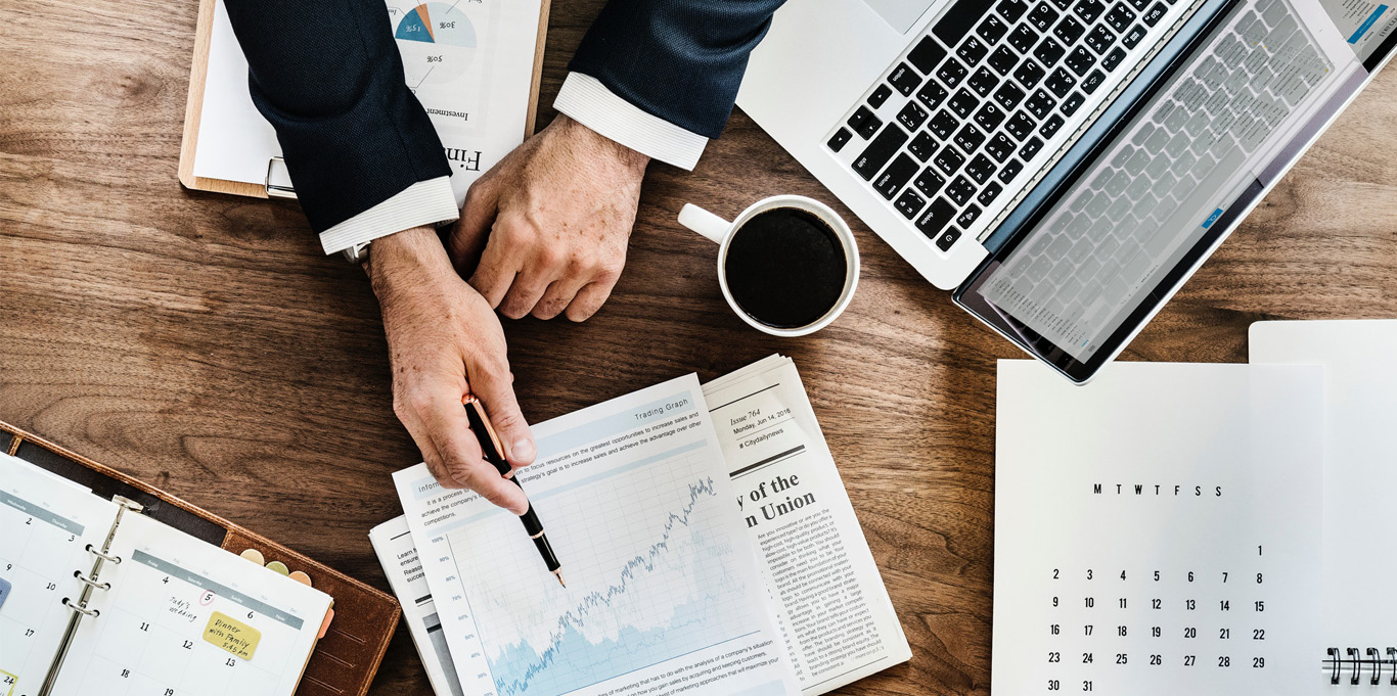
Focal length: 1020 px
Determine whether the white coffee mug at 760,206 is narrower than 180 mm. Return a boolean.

True

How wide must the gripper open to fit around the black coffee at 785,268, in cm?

About 7.0 cm

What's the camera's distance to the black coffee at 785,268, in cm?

About 58.4 cm

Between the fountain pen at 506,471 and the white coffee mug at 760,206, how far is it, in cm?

About 21.0 cm

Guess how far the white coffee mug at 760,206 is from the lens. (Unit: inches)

About 22.8 in

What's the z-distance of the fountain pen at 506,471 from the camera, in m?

About 0.582 m

